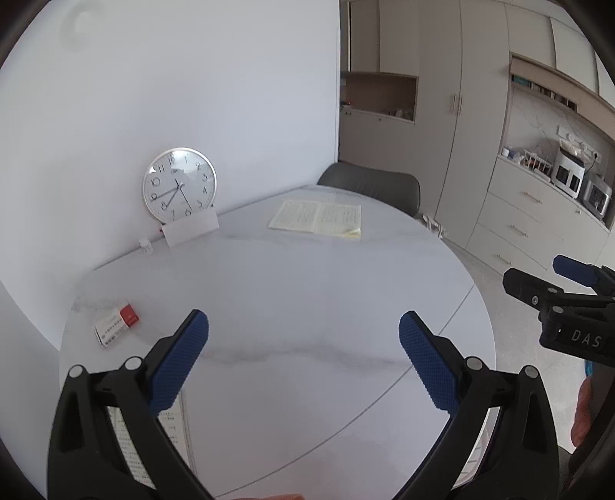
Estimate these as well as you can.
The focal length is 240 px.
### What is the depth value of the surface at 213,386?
374 mm

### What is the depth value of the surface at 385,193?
959 mm

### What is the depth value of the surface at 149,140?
554 mm

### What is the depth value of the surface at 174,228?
683 mm

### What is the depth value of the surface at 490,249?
1560 mm

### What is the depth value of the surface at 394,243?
710 mm

